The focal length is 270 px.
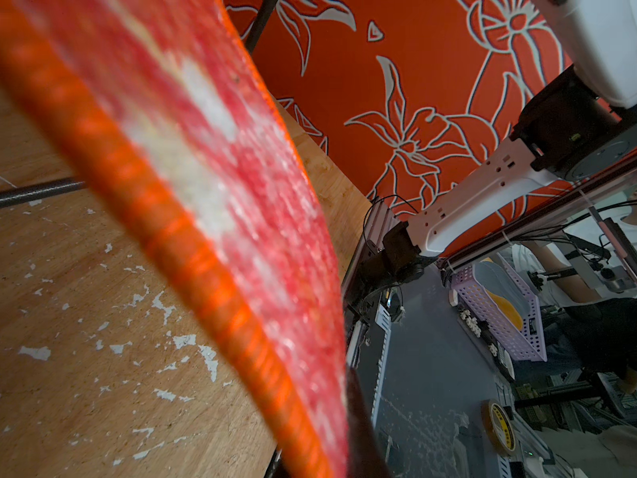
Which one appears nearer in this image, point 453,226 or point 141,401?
point 141,401

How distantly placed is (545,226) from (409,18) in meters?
0.543

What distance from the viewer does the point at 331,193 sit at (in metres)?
0.632

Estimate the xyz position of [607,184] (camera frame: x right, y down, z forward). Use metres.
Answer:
(0.589, -0.104, 0.534)

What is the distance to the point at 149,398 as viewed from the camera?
25.1cm

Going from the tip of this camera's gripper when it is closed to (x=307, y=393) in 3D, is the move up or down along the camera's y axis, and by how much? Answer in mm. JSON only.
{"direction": "up", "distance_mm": 20}

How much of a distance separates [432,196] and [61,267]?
2.444ft

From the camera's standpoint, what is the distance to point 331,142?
0.762 meters

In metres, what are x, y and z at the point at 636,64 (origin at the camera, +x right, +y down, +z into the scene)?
(0.218, -0.112, 0.177)

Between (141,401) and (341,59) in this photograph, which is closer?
(141,401)

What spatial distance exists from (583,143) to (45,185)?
0.554 metres

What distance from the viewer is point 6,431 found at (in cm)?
19.5

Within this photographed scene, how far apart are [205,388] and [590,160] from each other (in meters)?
0.459

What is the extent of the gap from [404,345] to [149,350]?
0.430m

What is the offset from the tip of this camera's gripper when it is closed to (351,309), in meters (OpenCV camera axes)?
(0.058, 0.069, 0.380)

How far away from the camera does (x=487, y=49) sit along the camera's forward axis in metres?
0.544

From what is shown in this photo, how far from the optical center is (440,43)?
22.33 inches

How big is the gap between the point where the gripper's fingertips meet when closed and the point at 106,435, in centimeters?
23.7

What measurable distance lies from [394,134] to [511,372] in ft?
2.235

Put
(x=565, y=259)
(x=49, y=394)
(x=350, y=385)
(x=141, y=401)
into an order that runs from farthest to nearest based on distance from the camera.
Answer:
(x=565, y=259) > (x=141, y=401) > (x=49, y=394) > (x=350, y=385)

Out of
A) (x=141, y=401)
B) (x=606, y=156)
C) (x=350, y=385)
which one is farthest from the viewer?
(x=606, y=156)

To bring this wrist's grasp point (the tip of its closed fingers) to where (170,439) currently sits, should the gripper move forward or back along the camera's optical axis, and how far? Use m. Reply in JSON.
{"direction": "forward", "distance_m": 0.150}

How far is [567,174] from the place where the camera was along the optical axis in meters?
0.290

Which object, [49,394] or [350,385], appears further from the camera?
[49,394]

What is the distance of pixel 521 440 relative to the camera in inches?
23.53

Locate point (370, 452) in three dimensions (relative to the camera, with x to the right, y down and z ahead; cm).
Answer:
(1.2, 4.5, 6.2)

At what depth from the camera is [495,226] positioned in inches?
27.60
